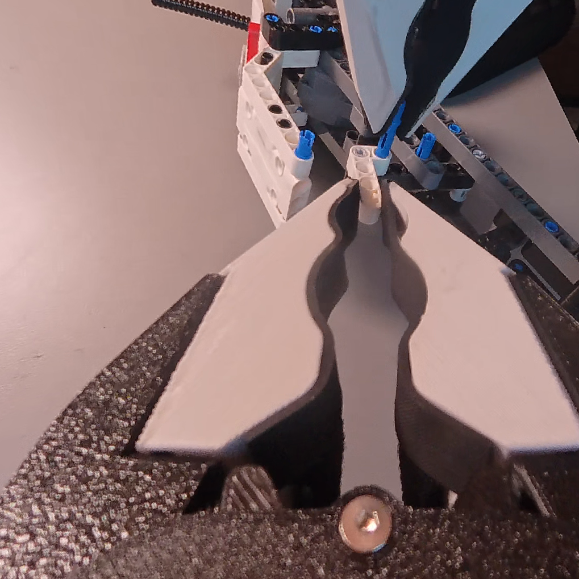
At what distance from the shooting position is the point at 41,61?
26.2cm

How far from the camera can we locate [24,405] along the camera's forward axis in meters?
0.194

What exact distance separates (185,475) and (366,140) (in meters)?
0.151

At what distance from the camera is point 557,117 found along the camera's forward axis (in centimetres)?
24.2

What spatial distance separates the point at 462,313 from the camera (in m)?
0.083

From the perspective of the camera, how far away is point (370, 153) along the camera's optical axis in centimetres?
15.2

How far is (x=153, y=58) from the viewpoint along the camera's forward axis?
0.862ft

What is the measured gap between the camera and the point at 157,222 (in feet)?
0.730

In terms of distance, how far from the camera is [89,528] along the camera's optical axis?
0.214 ft

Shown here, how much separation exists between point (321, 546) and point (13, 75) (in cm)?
28.5

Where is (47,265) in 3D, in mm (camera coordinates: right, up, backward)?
(-96, 14, -215)

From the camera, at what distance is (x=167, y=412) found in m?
0.076

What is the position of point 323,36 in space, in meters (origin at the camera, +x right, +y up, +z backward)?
(0.015, 0.107, -0.180)

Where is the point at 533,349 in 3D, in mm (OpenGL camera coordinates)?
(43, -10, -74)
